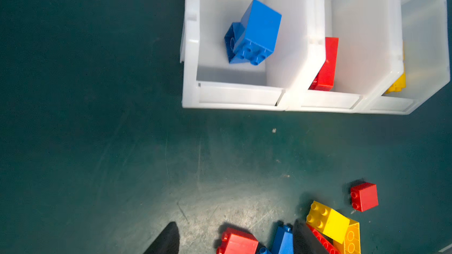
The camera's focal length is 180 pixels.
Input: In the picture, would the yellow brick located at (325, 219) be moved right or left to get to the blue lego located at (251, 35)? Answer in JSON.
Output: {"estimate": "left"}
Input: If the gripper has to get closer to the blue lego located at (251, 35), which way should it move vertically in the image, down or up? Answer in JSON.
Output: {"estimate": "up"}
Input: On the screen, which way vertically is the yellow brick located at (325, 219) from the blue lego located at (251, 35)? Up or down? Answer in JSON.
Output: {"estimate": "down"}
